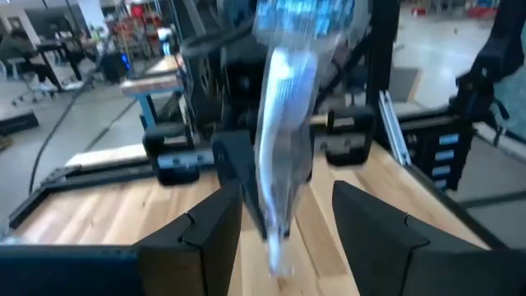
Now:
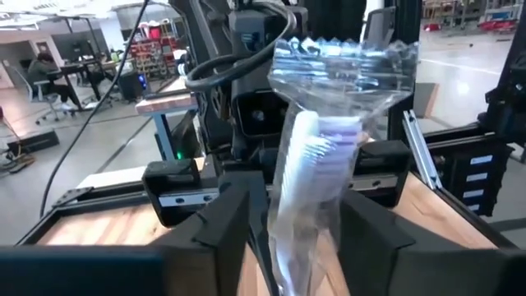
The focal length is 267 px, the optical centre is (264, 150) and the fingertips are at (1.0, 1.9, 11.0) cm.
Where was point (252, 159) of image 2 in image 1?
[240, 122]
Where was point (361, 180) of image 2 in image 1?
[334, 139]
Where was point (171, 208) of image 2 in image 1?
[168, 170]
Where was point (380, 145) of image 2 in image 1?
[350, 108]
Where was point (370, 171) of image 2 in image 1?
[342, 132]
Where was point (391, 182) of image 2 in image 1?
[359, 141]
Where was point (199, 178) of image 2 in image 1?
[192, 142]
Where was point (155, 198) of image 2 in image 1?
[154, 160]
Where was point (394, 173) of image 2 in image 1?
[362, 132]
